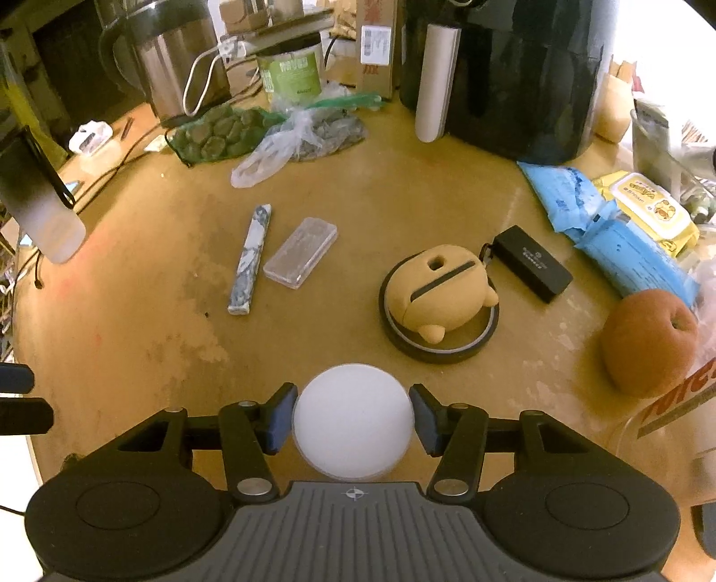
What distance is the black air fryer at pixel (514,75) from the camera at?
About 0.254 m
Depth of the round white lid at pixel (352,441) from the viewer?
About 0.116 m
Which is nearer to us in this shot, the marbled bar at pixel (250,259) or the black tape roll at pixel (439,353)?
The black tape roll
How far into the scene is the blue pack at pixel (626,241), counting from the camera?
About 0.215 m
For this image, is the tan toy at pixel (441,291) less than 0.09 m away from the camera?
Nope
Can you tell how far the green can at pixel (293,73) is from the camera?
About 0.380 m
